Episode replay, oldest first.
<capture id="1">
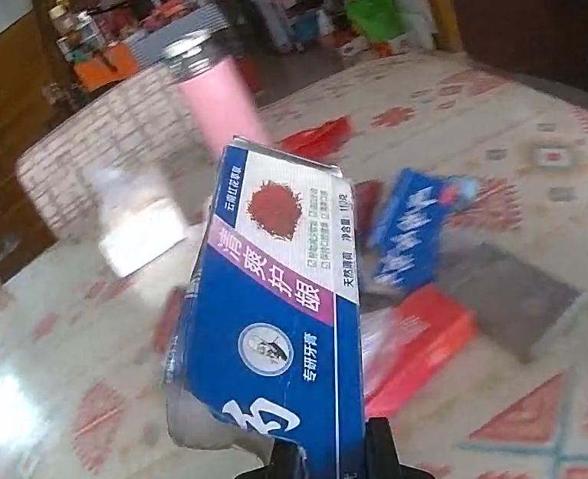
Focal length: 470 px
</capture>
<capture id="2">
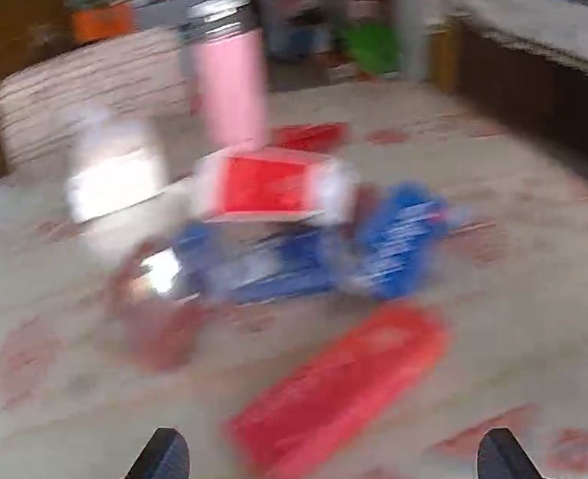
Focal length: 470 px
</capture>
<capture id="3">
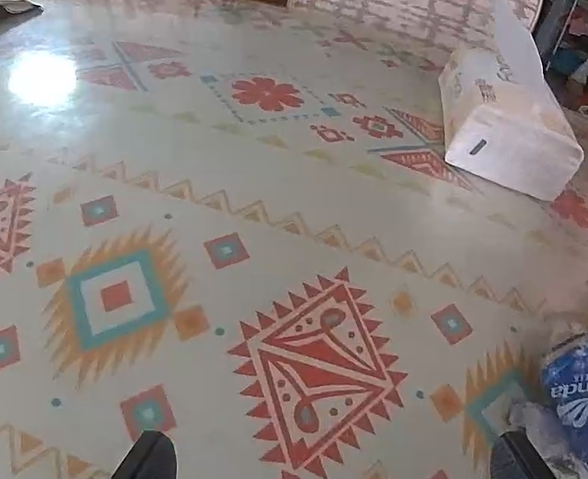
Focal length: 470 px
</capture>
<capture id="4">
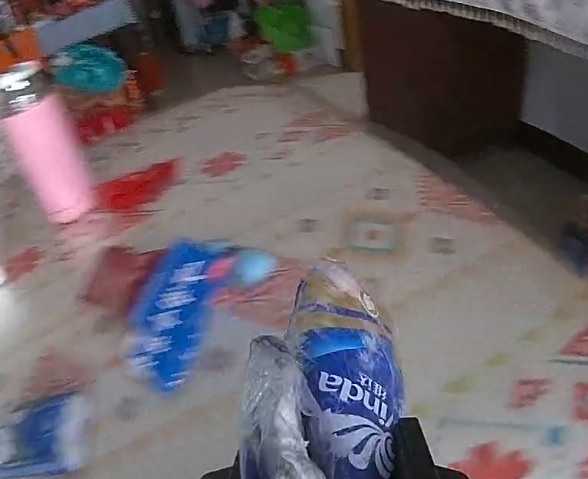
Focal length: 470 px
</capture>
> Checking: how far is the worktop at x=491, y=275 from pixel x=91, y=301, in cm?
32.7cm
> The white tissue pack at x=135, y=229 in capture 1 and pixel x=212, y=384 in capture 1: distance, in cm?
42.6cm
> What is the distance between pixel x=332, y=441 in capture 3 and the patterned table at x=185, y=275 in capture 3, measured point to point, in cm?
9.9cm
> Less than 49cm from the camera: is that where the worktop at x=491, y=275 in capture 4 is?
yes
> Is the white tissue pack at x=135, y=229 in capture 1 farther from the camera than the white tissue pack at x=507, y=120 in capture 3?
yes
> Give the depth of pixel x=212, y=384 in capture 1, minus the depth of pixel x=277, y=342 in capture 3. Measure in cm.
-9.3cm
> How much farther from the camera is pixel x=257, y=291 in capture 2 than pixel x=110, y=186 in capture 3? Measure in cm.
7.8cm
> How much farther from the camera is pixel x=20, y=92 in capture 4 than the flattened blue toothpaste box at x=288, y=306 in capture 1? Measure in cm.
28.6cm
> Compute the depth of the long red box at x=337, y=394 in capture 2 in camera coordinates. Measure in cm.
23.6cm
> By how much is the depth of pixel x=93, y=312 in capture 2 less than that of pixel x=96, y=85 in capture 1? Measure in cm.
210.2cm
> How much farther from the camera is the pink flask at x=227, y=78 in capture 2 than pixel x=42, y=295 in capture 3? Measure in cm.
30.7cm
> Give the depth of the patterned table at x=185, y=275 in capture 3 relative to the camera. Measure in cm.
21.1cm
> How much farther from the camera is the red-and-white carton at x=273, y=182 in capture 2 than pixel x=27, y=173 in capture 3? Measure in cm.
8.0cm
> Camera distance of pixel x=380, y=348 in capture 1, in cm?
24.4cm
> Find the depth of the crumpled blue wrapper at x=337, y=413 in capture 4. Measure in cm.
9.6cm
